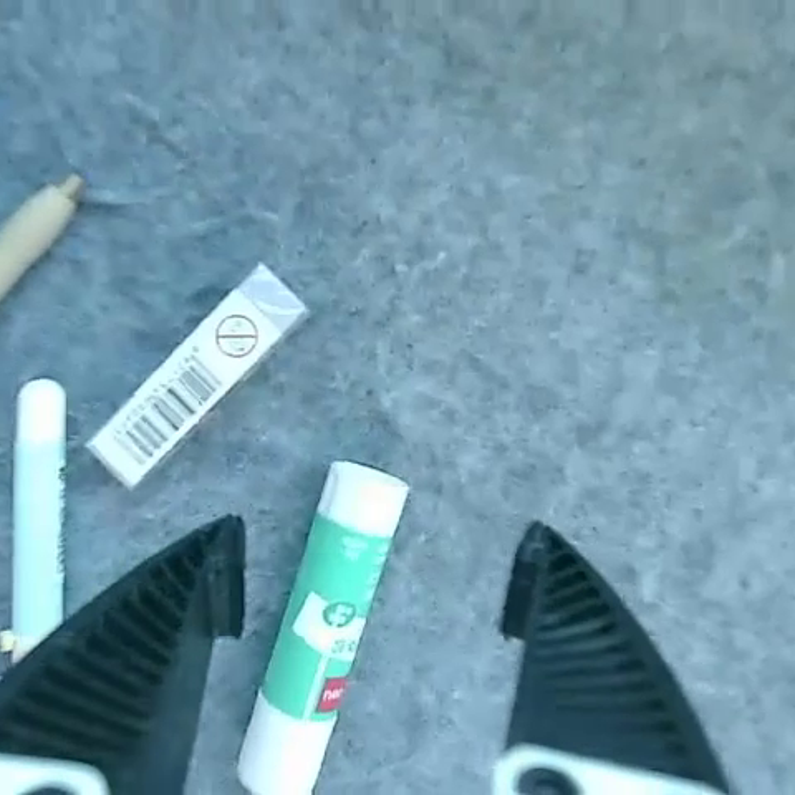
**What's the actual width across the small white box, in cm? Number only.**
1.6

**What's the distance to the green-and-white glue stick from the camera position, in cm? Number only.**
17.5

**Determine the length of the small white box. Measure in cm. Number only.**
6.0

